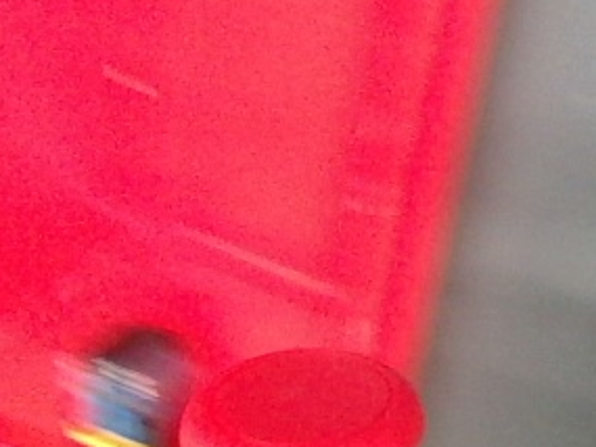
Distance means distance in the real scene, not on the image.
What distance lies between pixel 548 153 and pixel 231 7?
11.8 centimetres

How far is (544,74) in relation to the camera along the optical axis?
0.251 metres

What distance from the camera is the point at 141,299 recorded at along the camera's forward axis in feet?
1.122

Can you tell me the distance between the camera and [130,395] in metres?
0.323

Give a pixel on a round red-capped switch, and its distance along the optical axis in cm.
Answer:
[304, 425], 12.3 cm

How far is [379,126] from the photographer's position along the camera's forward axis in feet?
0.905

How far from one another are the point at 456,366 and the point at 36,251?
0.184 m

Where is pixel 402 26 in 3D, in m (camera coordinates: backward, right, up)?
(-0.261, 0.034, 0.063)

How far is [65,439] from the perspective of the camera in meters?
0.389

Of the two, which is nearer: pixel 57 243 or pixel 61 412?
pixel 57 243

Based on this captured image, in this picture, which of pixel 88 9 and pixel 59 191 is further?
pixel 59 191

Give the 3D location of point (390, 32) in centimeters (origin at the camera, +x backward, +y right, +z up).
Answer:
(-26.4, 3.0, 6.2)

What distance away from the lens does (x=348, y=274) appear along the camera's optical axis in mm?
299

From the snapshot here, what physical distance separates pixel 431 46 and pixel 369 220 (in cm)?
6.6

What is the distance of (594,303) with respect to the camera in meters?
0.269

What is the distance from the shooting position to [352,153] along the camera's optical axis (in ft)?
0.930

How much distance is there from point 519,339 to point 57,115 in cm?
19.6

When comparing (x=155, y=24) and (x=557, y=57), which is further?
(x=155, y=24)
